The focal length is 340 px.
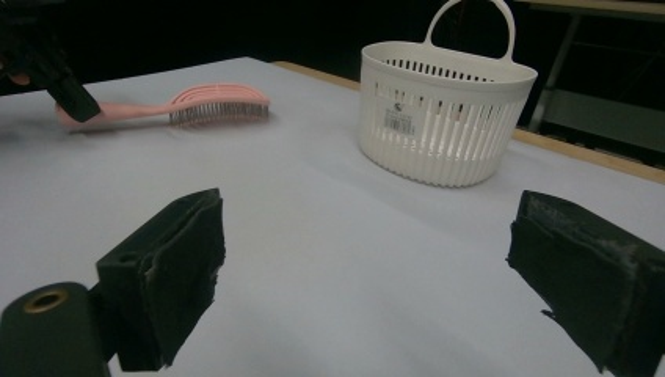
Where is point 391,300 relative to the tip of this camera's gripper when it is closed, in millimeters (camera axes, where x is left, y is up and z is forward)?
(-28, -62, 96)

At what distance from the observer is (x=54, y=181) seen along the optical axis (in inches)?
11.68

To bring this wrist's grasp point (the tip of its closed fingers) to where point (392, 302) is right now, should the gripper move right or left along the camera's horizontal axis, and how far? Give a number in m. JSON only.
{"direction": "right", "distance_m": 0.028}

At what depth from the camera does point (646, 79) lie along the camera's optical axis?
53.91 inches

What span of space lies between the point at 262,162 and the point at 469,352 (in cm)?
24.4

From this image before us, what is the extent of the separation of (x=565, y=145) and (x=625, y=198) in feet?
0.425

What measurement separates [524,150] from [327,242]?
0.287 m

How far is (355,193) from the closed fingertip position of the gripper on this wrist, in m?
0.192

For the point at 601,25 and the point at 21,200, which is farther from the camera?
the point at 601,25

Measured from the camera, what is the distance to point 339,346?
0.182 metres

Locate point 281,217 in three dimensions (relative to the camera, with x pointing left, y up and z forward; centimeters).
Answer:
(4.0, -2.3, 27.1)

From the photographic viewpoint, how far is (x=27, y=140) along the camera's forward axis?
35.6cm

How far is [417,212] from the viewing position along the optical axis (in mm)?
286

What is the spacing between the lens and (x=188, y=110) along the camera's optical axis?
41.6 cm

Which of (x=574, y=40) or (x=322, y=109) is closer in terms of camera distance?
(x=322, y=109)

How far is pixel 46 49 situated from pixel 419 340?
409 mm

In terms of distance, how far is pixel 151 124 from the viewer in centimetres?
40.6

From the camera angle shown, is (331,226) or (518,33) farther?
(518,33)

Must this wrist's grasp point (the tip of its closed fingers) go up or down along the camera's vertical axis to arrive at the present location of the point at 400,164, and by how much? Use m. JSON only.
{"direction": "up", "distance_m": 0.029}

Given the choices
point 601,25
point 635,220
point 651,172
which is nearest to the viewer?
point 635,220

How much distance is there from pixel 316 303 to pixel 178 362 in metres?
0.078

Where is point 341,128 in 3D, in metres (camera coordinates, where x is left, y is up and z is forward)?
(-0.012, 0.075, 0.428)

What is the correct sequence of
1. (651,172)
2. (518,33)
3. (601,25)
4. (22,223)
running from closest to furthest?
1. (22,223)
2. (651,172)
3. (601,25)
4. (518,33)

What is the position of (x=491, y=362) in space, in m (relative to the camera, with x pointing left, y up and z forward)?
(-0.084, -0.092, 0.178)

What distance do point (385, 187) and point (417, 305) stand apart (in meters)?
0.131

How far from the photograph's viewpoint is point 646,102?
1.396 metres

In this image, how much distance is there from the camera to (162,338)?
66 millimetres
